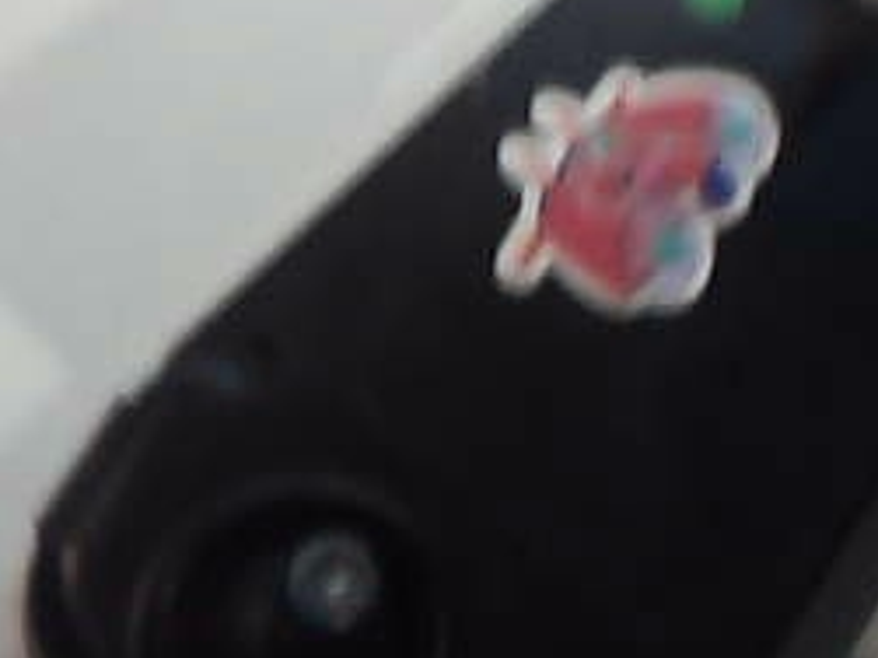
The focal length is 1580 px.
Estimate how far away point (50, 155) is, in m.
0.219
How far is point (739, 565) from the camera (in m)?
0.195
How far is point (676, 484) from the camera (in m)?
0.198
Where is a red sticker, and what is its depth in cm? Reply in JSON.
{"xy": [641, 183], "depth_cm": 22.0}
